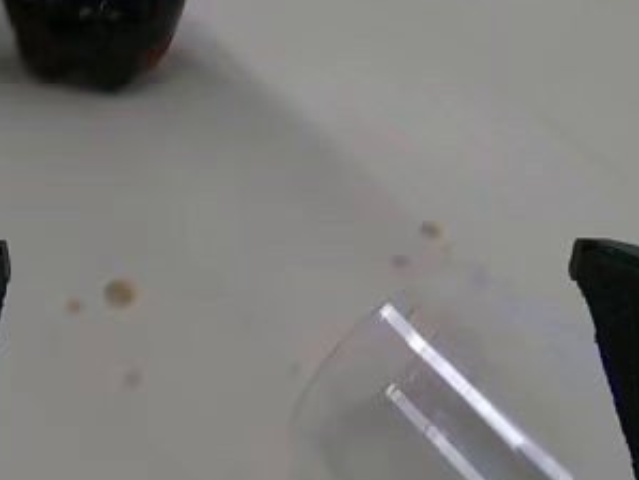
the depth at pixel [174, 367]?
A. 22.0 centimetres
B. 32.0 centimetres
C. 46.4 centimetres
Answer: A
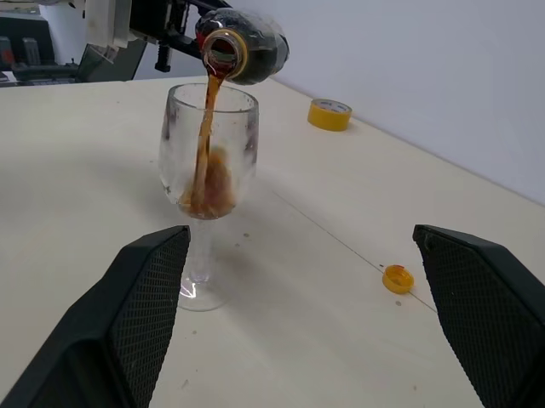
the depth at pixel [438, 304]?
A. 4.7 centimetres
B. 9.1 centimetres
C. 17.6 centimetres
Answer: B
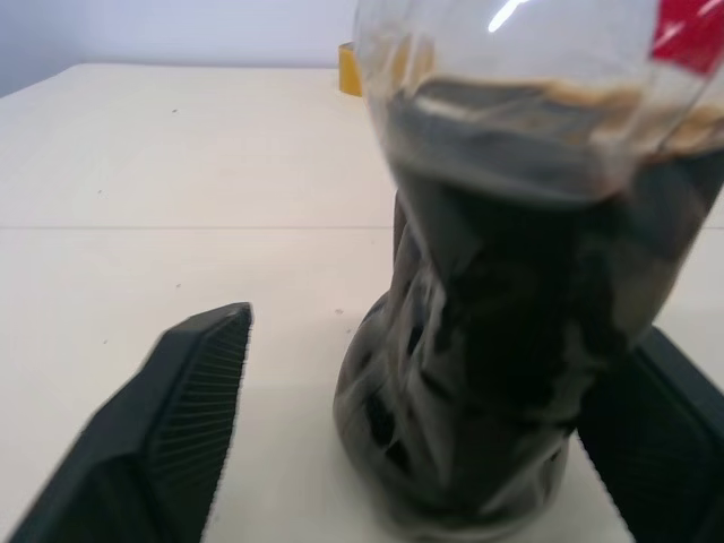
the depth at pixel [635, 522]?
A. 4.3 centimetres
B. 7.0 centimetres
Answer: B
